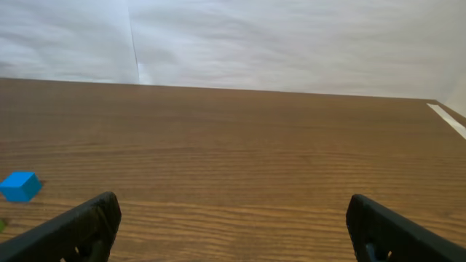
gap between jaw tips and the blue cube at 20,185? Tell me briefly. Answer: My estimate: 322 millimetres.
